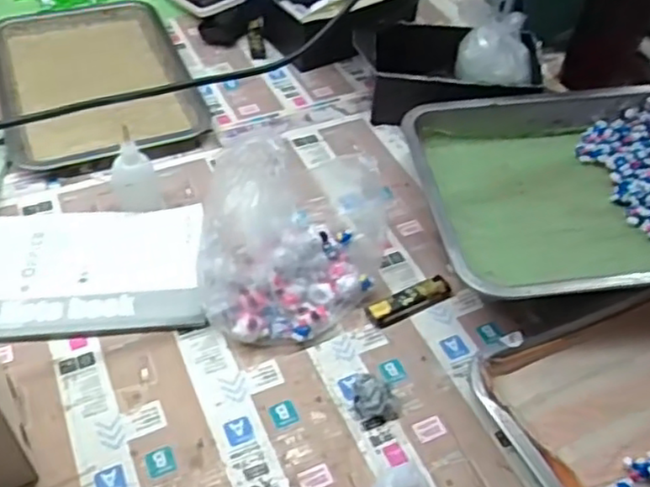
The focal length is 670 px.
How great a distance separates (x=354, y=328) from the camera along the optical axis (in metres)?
0.570

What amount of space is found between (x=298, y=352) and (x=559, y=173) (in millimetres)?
318

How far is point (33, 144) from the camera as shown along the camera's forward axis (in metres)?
0.682

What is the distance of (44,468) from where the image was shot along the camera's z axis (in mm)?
470

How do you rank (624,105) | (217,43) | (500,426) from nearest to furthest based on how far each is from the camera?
(500,426)
(624,105)
(217,43)

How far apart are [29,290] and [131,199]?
0.124 m

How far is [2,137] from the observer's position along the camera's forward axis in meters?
0.677

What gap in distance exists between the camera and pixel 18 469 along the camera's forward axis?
44.0 cm

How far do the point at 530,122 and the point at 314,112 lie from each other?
0.233 meters

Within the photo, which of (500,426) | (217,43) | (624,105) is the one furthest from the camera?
(217,43)

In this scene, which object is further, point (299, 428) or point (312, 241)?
point (312, 241)

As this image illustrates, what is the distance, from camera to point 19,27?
82.1 cm

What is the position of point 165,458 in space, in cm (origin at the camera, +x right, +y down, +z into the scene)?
(-11.5, 15.4, 48.2)

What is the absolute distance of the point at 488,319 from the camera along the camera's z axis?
22.67 inches

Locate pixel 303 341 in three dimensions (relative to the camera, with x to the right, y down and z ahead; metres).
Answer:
(-0.018, 0.080, 0.551)

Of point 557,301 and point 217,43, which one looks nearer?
point 557,301

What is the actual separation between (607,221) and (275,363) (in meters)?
0.334

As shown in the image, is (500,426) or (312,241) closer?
(500,426)

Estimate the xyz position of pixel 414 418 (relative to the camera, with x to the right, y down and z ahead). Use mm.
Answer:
(69, 135, 525)

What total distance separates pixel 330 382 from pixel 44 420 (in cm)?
21.5

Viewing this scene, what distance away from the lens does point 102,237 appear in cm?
61.1

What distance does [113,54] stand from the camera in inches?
32.20

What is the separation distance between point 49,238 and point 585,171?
514 mm
